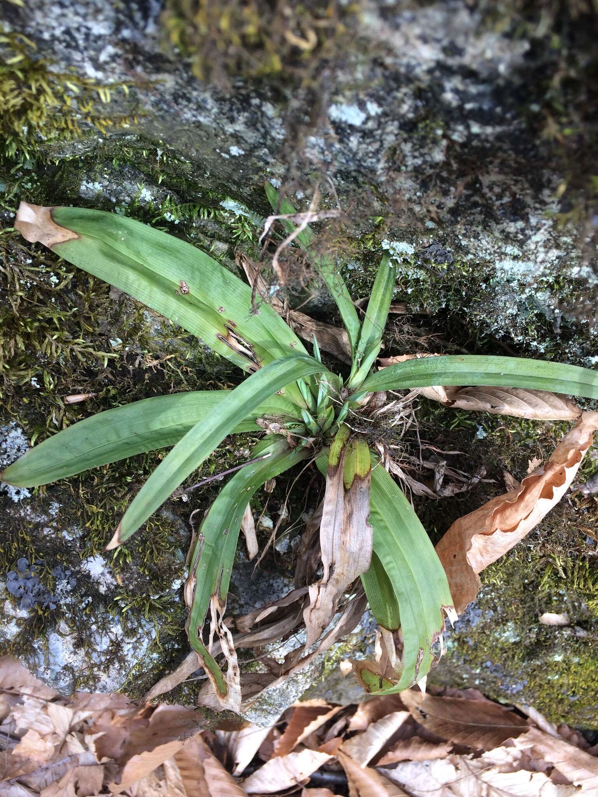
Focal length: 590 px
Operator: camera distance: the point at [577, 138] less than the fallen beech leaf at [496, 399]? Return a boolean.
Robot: true
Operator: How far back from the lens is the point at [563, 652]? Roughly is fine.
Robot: ~451 mm
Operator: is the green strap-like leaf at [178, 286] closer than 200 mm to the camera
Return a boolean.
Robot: false
